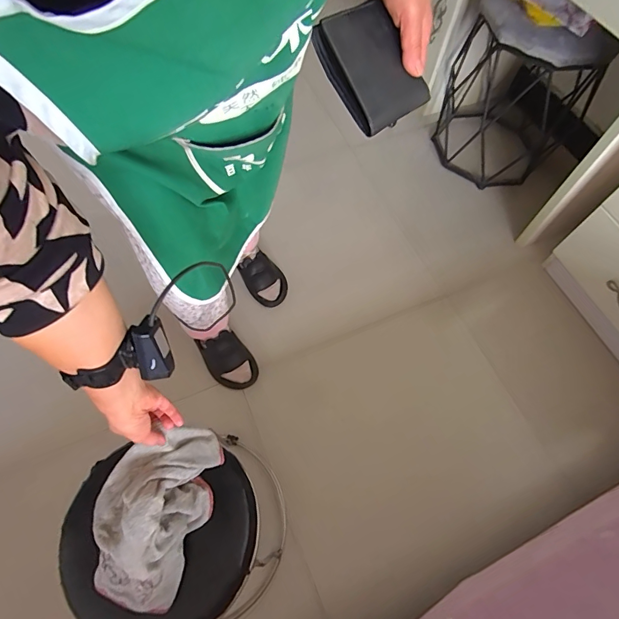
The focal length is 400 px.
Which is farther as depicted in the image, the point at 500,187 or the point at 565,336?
the point at 500,187

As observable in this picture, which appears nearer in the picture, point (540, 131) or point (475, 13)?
point (475, 13)

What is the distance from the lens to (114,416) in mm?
478

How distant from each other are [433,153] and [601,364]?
0.801 meters

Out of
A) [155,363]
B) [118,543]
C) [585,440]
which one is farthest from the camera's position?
[585,440]

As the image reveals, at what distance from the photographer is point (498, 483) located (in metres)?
0.920

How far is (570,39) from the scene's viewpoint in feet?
2.925

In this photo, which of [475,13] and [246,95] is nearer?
[246,95]

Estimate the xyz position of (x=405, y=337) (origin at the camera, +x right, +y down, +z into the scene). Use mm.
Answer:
(263, 75, 1106)

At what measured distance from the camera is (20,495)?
3.012ft

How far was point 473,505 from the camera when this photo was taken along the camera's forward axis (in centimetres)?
91.8

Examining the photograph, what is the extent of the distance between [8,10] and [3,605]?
1022 mm

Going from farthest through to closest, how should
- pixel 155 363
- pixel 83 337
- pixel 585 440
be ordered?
pixel 585 440 > pixel 155 363 > pixel 83 337

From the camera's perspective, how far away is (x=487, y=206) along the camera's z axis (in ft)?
4.029

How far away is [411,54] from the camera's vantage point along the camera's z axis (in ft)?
1.323

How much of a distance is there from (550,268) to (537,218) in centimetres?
14.5

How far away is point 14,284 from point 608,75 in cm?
139.5

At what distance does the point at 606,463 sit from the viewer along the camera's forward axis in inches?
34.33

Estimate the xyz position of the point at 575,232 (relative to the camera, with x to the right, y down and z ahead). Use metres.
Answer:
(0.670, -0.195, 1.006)

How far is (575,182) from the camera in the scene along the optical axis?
1.003 m

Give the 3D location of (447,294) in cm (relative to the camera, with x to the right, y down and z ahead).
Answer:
(37.9, -4.2, 110.4)

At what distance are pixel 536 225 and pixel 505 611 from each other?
929mm
